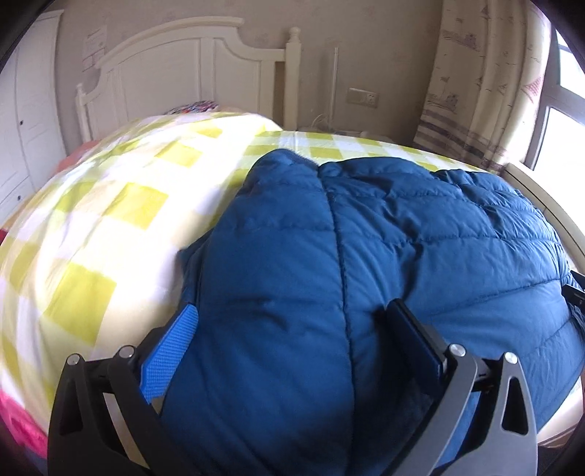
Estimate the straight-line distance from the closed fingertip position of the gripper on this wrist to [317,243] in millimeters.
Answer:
37

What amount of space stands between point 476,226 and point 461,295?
0.216 feet

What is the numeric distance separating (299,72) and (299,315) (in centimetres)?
124.6

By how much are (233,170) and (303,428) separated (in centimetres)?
32.1

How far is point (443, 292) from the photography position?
11.5 centimetres

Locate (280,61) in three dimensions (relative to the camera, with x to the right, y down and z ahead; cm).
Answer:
(-5.3, -91.2, 88.3)

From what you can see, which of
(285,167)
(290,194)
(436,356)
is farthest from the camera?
(285,167)

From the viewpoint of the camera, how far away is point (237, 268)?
127mm

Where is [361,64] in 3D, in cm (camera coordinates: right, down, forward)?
(37.5, -94.0, 88.9)

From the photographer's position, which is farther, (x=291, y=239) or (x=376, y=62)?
(x=376, y=62)

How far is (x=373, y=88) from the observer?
0.980 m

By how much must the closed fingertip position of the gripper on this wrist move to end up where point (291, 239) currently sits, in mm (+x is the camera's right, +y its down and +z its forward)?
(0, -36, 5)

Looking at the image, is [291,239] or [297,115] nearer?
[291,239]

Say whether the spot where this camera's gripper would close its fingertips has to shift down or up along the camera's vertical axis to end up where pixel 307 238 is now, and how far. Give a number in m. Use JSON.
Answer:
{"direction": "up", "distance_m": 0.036}

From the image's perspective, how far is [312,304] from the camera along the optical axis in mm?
113

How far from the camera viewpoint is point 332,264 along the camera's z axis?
0.414ft

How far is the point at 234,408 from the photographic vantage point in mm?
79

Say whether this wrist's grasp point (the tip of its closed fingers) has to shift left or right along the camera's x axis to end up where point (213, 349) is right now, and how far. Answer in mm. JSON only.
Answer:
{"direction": "left", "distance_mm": 39}

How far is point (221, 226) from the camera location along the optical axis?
0.152m

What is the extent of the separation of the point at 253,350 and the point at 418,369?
7.5 cm

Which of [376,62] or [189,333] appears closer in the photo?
[189,333]

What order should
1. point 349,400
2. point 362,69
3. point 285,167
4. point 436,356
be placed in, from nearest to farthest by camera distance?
point 436,356 → point 349,400 → point 285,167 → point 362,69

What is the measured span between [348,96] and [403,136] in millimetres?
421

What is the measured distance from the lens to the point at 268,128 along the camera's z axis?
495mm

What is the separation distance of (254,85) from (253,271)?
46.97 inches

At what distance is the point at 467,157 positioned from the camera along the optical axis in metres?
0.689

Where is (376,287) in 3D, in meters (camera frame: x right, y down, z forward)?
(0.048, 0.027, 0.121)
